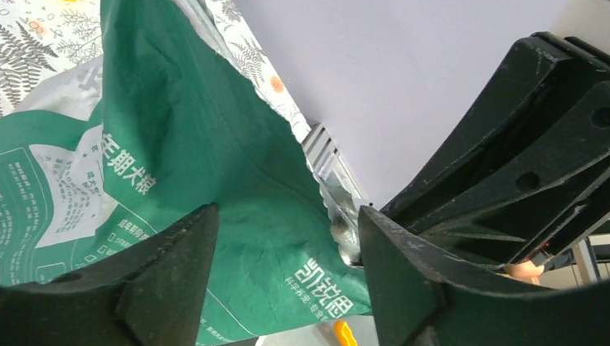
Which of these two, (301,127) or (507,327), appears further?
(301,127)

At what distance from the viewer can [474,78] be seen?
2.113 feet

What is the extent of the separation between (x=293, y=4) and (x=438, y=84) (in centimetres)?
31.3

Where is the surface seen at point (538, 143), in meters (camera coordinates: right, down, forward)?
(0.092, -0.012, 0.143)

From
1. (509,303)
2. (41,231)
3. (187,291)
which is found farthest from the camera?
(41,231)

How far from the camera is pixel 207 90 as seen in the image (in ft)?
0.406

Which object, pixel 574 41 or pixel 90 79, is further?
pixel 90 79

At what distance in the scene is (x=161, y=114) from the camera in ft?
0.425

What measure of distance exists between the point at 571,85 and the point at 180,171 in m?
0.162

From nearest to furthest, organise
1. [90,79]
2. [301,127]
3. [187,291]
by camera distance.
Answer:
[187,291] → [90,79] → [301,127]

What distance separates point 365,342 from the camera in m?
0.741

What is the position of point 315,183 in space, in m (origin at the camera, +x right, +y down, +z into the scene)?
(0.004, 0.004, 0.133)

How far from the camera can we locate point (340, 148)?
0.845 m

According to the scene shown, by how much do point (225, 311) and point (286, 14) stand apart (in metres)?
0.644

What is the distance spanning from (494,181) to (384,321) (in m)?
0.077

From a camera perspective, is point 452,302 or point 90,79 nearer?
point 452,302

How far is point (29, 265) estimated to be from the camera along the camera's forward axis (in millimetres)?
159

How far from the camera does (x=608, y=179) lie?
156 mm

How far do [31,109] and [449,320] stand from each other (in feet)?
0.684

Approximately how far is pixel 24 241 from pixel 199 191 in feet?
0.318

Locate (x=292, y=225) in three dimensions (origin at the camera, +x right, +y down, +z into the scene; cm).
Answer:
(-0.5, 2.3, 15.5)

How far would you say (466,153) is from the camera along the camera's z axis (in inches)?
6.44

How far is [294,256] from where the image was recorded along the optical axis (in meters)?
0.167
